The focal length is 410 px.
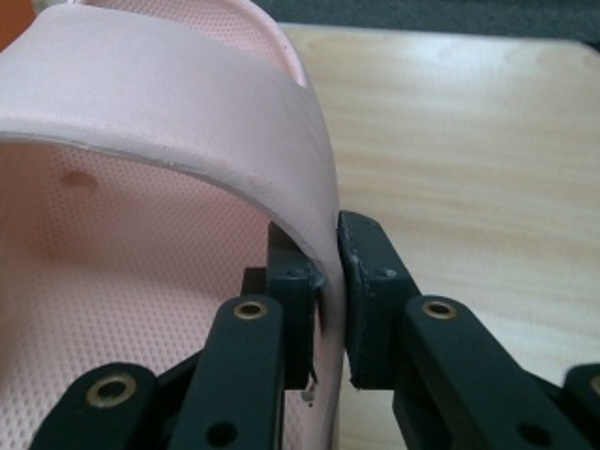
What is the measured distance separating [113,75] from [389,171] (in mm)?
197

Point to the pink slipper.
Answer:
[126, 188]

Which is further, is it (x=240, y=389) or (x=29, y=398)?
(x=29, y=398)

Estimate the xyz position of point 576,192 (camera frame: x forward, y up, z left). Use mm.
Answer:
(235, 19, -157)

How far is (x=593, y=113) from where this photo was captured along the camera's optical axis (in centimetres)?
25.3

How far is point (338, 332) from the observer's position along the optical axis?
9.1 centimetres

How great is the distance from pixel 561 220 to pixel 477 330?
0.200m

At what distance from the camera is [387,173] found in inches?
9.99

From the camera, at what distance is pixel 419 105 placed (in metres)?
0.271

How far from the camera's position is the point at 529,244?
0.226m

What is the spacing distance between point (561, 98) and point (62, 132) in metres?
0.288

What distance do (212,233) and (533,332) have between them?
0.167m

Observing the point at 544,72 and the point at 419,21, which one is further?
the point at 419,21

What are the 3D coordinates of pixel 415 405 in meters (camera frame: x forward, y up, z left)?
(0.074, -0.033, -0.021)

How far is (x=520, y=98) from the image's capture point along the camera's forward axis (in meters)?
0.264

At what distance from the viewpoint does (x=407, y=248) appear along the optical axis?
0.233 metres

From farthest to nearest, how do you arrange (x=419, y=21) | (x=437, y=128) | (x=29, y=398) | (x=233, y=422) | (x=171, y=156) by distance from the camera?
1. (x=419, y=21)
2. (x=437, y=128)
3. (x=29, y=398)
4. (x=171, y=156)
5. (x=233, y=422)

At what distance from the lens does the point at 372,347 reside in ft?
0.262
